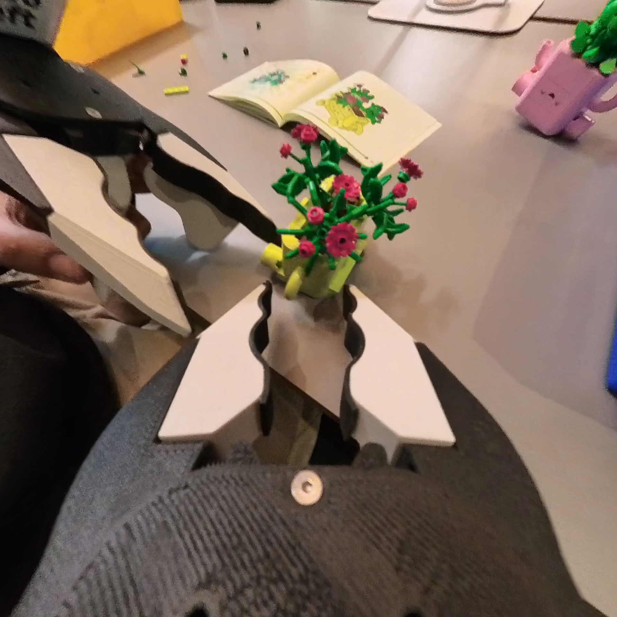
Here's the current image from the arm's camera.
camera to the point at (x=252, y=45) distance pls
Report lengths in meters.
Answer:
0.399 m
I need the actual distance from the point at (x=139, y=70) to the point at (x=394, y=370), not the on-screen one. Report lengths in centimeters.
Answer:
54.4 cm
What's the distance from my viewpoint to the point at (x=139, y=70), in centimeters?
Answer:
37.7 cm
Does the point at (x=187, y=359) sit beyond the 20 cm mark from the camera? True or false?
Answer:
false
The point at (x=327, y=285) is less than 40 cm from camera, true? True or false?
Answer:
true
